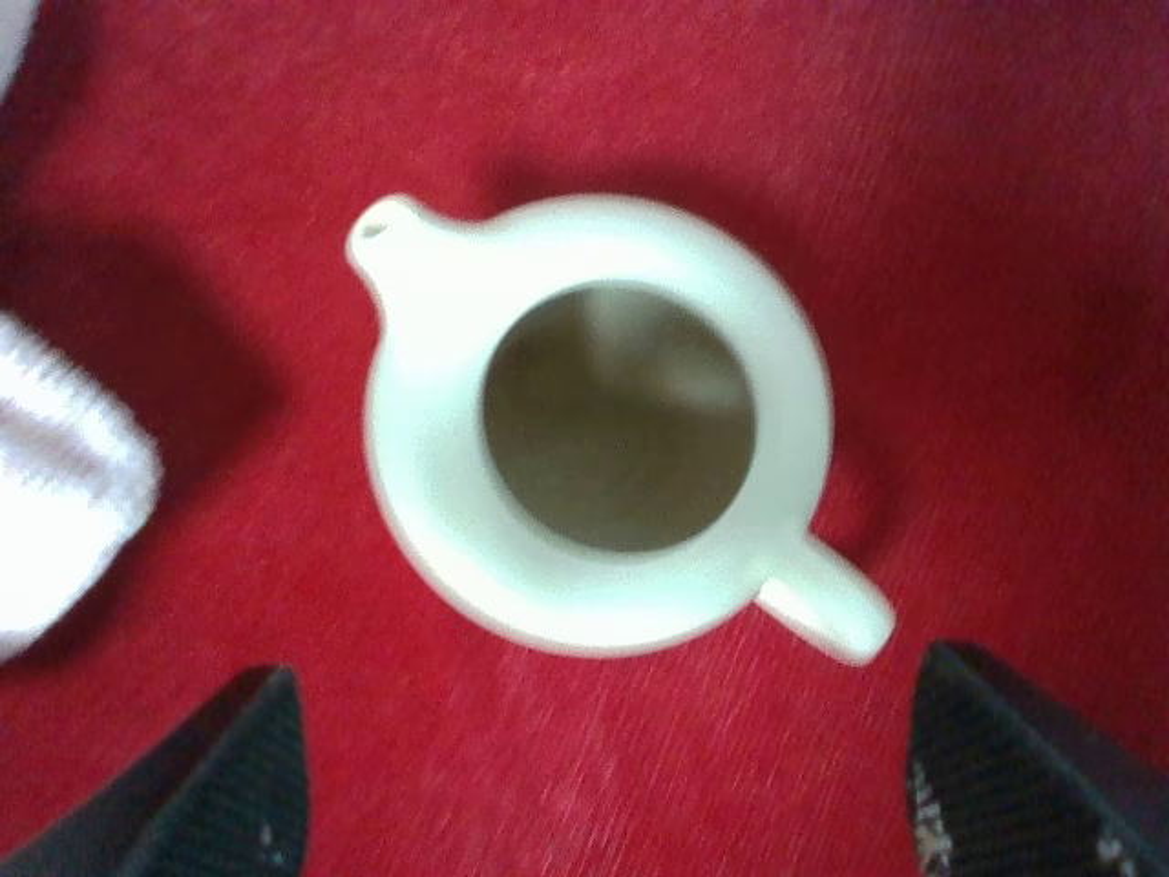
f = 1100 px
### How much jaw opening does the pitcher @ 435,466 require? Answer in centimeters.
approx. 8 centimeters

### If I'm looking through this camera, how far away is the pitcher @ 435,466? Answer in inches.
approx. 7 inches

